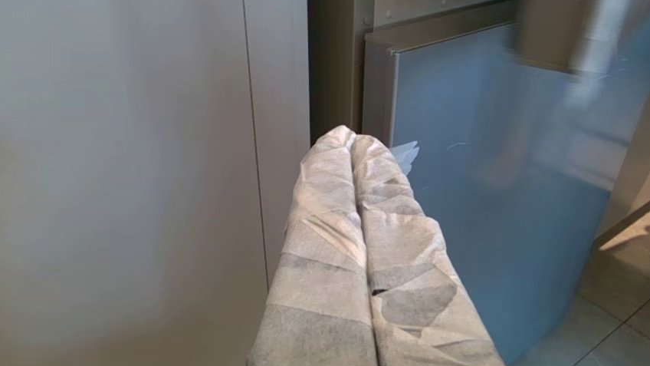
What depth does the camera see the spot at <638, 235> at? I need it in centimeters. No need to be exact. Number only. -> 150
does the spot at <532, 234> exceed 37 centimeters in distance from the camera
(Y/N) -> Y
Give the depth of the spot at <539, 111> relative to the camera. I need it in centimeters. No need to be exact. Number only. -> 66
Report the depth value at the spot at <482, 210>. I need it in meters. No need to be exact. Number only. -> 0.69
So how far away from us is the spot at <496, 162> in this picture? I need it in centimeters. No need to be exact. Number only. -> 65
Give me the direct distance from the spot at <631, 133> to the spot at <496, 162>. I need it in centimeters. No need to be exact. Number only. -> 41
